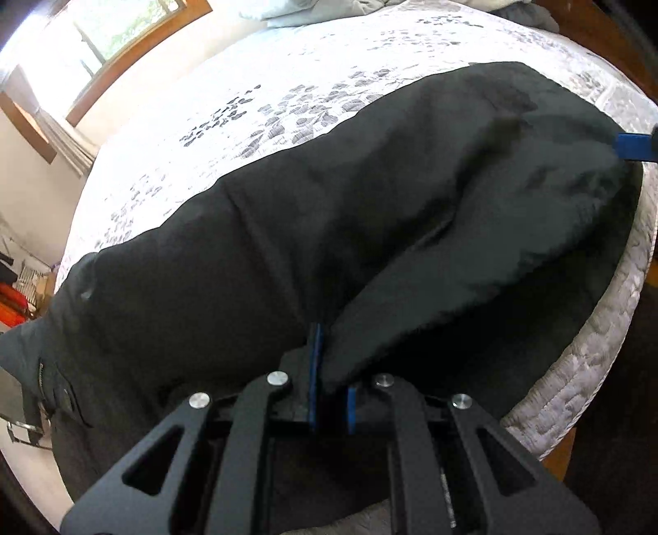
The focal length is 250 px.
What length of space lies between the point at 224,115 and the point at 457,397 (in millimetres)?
439

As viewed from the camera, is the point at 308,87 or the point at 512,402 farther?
the point at 308,87

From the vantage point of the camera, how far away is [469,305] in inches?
3.78

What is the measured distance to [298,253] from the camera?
13.2 centimetres

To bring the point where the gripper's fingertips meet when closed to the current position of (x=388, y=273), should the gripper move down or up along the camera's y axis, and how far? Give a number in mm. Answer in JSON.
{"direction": "up", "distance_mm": 34}

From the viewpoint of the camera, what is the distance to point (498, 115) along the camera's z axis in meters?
0.135

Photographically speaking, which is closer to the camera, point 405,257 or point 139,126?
point 405,257

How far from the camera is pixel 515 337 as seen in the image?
4.35 inches

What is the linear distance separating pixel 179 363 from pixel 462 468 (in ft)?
0.465

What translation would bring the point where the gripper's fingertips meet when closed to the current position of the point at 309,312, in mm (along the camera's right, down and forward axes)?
(-10, -15, -6)

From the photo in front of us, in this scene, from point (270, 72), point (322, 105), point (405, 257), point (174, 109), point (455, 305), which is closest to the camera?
point (455, 305)

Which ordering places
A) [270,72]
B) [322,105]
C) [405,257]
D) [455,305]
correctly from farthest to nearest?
[270,72] > [322,105] > [405,257] > [455,305]

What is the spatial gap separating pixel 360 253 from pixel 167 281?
0.112 meters

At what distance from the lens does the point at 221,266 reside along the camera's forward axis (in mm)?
131

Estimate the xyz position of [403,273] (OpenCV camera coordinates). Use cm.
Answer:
(3.4, 0.1, 11.6)

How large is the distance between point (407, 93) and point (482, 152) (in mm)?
79

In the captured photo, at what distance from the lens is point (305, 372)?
0.285 ft

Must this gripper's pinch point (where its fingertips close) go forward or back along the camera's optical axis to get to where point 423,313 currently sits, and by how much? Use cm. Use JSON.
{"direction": "back", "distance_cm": 3.2}

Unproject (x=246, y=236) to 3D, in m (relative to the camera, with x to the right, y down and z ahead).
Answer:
(-0.049, -0.020, 0.139)

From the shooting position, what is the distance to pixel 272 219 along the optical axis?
14.2cm

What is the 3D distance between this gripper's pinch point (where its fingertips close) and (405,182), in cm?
9.7

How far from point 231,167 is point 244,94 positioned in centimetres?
24.3

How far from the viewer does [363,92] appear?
0.229 metres

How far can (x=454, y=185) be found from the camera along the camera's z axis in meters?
0.129

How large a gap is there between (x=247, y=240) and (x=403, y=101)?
154mm

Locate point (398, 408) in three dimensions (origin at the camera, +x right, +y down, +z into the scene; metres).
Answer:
(0.020, 0.041, 0.065)
